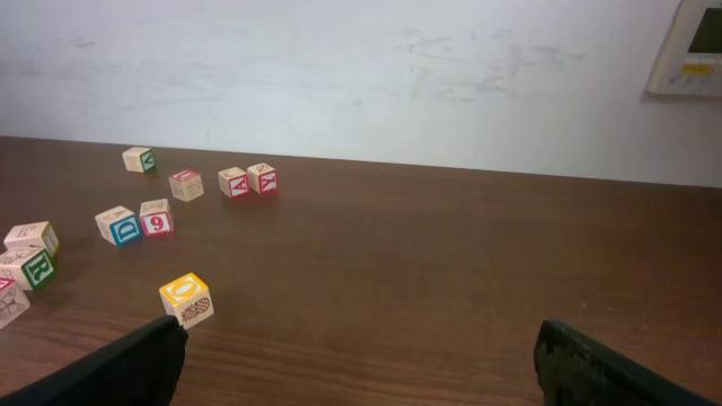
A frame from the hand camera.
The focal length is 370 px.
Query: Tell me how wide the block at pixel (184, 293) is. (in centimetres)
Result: Approximately 3.6 cm.
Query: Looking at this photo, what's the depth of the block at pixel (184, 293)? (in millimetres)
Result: That's 303 mm.
